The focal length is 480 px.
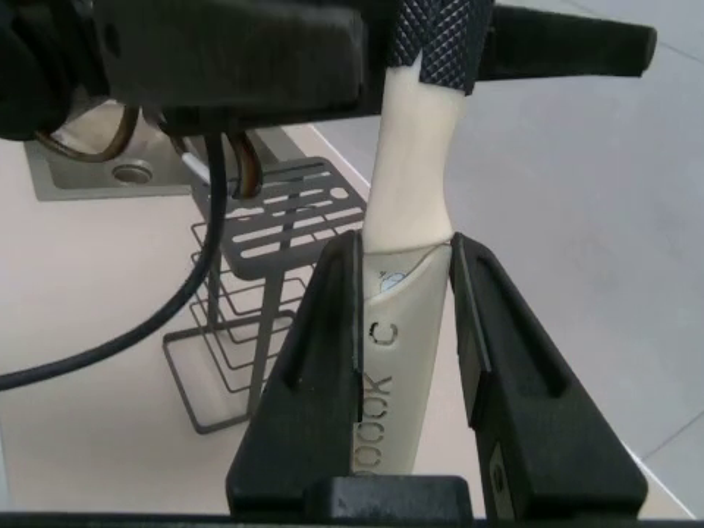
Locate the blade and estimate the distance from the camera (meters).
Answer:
[402,383], 0.122 meters

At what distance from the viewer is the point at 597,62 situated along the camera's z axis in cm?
13.6

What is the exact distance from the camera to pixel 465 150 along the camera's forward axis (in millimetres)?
717

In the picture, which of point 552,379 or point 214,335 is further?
point 214,335

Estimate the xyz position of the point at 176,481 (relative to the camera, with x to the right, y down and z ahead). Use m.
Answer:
(-0.152, 0.190, 0.424)

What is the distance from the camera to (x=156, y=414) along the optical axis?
0.466 meters

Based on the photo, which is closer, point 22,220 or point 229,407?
point 229,407

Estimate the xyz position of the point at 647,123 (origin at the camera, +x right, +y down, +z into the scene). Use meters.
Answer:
(0.324, -0.154, 0.512)

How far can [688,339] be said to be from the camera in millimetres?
501

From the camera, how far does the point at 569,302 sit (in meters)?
0.608

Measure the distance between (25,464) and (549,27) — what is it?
477 mm

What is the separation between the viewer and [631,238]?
1.768 feet

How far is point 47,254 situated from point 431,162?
60.6 cm

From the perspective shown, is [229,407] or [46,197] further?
[46,197]

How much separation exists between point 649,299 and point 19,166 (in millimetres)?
846

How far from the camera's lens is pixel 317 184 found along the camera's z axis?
0.445 m

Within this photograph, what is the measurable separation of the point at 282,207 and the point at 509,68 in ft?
0.944

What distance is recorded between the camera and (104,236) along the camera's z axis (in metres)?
0.637
